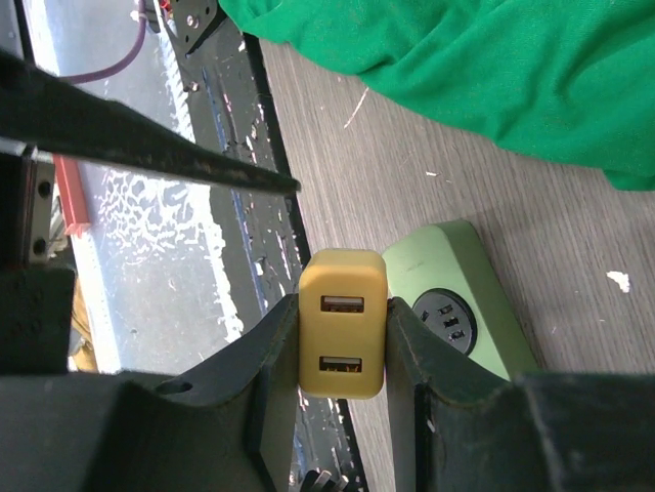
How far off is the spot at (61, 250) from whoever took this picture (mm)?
878 millimeters

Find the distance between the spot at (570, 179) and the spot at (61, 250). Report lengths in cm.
92.7 centimeters

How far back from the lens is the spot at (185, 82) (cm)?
42.2 centimeters

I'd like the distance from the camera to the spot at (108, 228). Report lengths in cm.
62.4 centimeters

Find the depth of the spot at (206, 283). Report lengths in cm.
43.8 centimeters

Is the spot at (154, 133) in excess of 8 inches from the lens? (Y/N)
N

